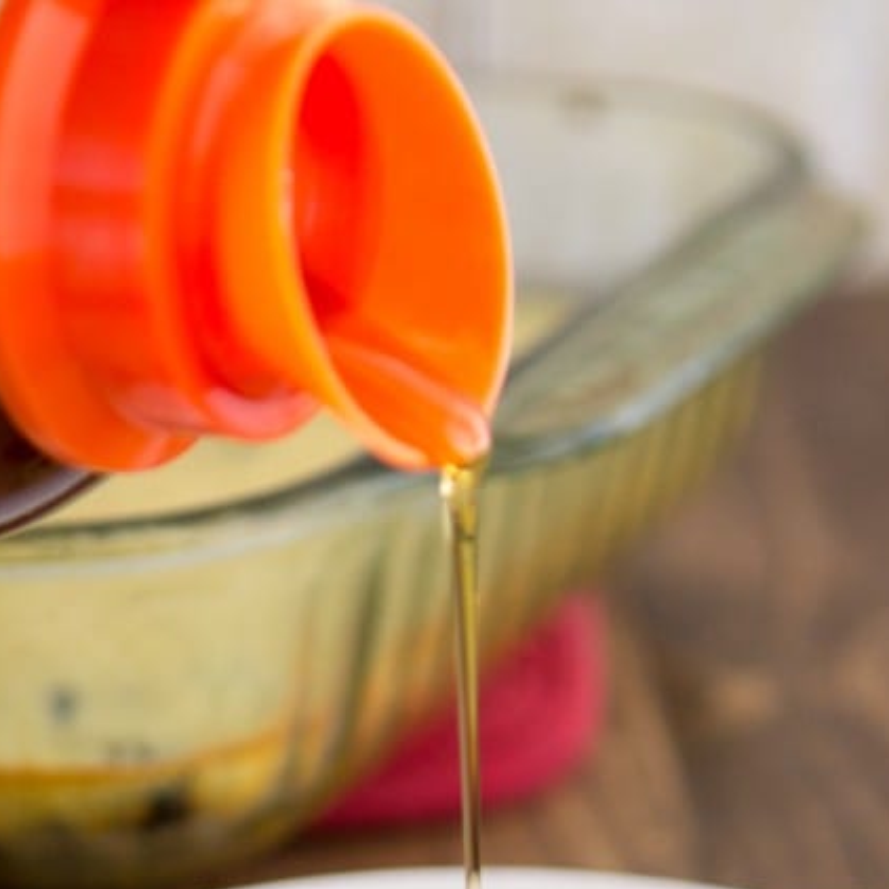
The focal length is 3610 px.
range to the pink cloth under dish: 21.1 inches
nearer of point (755, 852) and the pouring syrup stream: the pouring syrup stream
depth reading for point (57, 763): 18.3 inches
point (102, 293) depth: 12.6 inches
